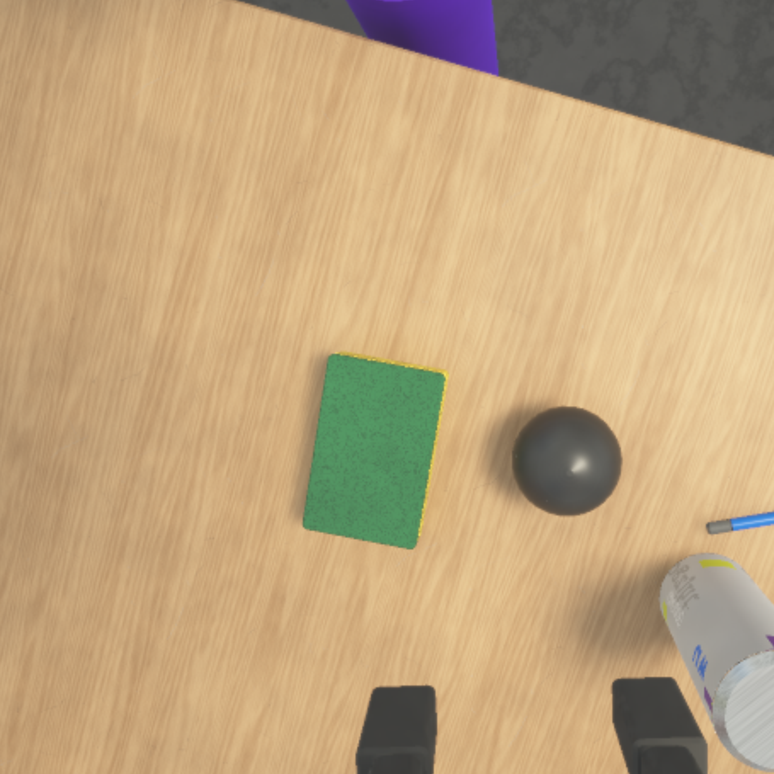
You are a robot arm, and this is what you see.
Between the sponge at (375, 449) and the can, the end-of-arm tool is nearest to the can.
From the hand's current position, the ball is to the right.
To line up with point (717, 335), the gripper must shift right.
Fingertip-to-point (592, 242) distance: 35 cm.
